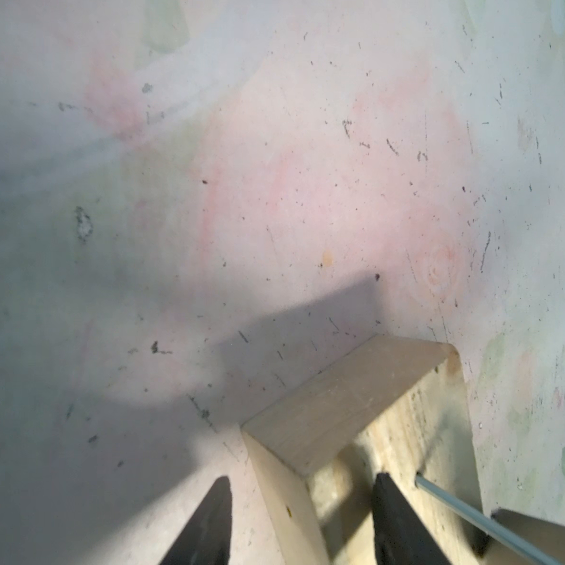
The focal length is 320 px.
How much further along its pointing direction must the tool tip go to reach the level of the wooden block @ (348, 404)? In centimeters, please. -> 1.7 centimeters
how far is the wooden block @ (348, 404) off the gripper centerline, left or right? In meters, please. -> 0.016 meters right
